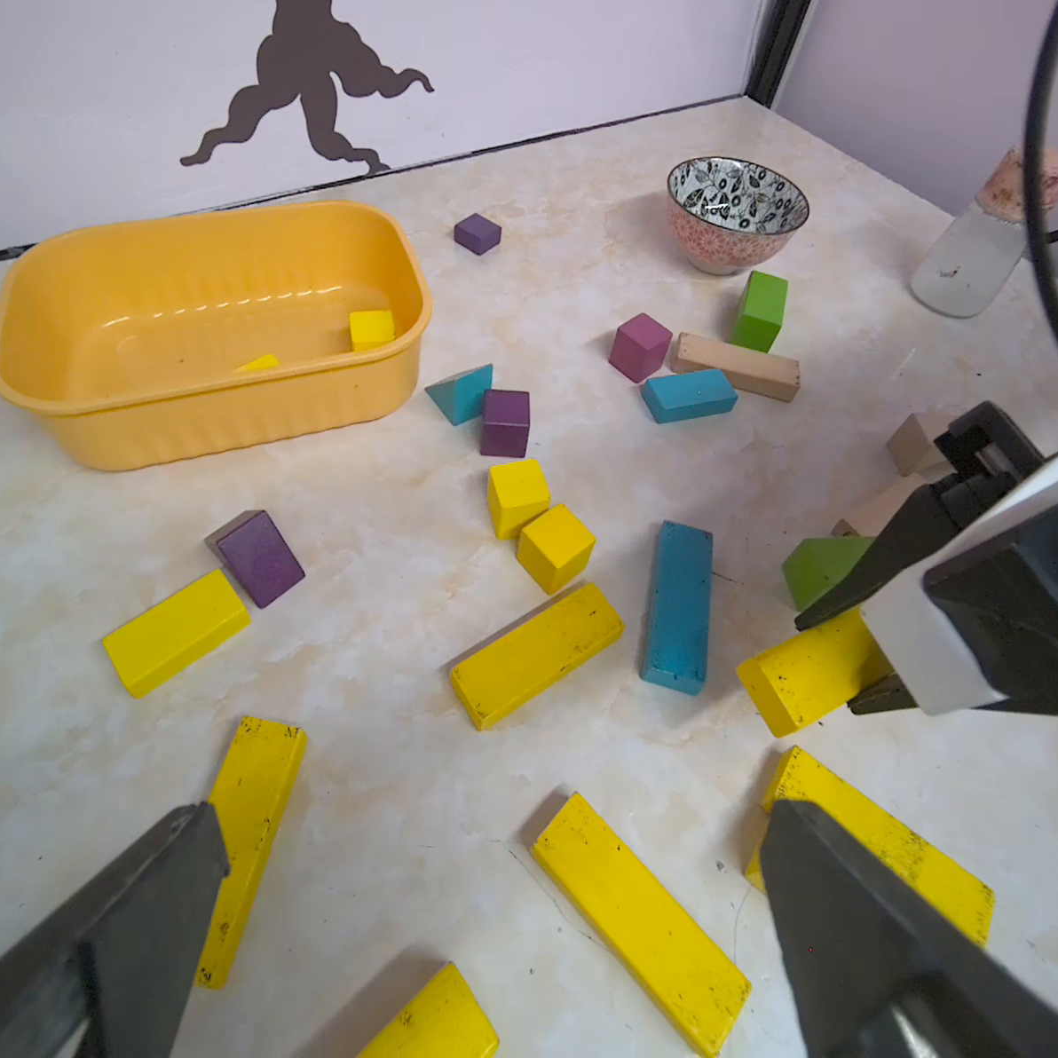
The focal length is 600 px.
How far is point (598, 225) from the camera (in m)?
0.57
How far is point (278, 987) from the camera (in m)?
0.23
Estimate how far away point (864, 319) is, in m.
0.51
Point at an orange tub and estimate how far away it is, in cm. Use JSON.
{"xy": [135, 312], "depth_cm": 42.6}
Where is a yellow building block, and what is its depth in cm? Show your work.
Pixel: (572, 630)
Endpoints: (463, 702), (608, 603)
Size in the image = √((608 − 463)² + (702 − 603)²) = 176 px
Real size ≈ 9.1 cm
Distance = focal length × real size ÷ size in the image = 600 × 9.1 ÷ 176 = 31.0 cm
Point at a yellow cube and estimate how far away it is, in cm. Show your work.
Pixel: (555, 545)
Endpoints: (528, 571), (582, 523)
Size in the image = √((582 − 528)² + (571 − 523)²) = 72 px
Real size ≈ 3.8 cm
Distance = focal length × real size ÷ size in the image = 600 × 3.8 ÷ 72 = 31.7 cm
